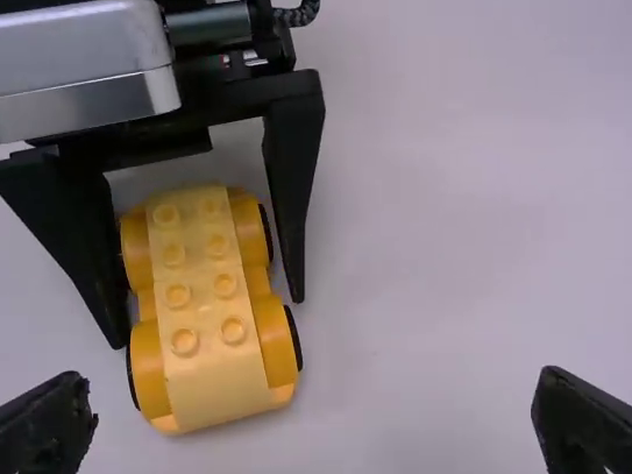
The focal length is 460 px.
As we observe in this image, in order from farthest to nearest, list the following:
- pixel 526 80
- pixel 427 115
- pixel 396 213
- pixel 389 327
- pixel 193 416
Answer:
pixel 526 80
pixel 427 115
pixel 396 213
pixel 389 327
pixel 193 416

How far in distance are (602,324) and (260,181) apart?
176 mm

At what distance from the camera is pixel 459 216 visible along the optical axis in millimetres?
233

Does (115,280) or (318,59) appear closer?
(115,280)

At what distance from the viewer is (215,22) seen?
13.1cm

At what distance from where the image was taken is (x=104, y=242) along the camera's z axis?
0.576ft

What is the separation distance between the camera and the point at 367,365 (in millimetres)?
193

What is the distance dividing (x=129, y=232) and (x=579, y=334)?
0.655 feet

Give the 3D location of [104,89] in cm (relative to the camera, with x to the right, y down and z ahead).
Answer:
(-4.5, -3.2, 9.5)

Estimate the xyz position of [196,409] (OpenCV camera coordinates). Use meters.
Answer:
(-0.041, 0.058, 0.154)

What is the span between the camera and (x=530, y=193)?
244 mm

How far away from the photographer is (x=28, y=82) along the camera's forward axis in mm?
92

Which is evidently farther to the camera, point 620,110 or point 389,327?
point 620,110

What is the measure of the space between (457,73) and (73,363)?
26.2 cm

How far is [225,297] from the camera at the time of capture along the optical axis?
0.16 metres

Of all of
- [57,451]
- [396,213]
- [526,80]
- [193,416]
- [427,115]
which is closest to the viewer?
[57,451]

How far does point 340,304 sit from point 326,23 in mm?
192

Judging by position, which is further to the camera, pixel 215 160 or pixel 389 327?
pixel 215 160

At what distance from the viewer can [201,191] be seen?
0.18 metres

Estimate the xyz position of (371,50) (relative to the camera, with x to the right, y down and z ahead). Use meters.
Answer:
(0.035, -0.118, 0.287)

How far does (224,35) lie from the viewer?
0.443 feet

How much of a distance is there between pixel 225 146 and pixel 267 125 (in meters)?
0.08

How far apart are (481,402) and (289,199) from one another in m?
0.12
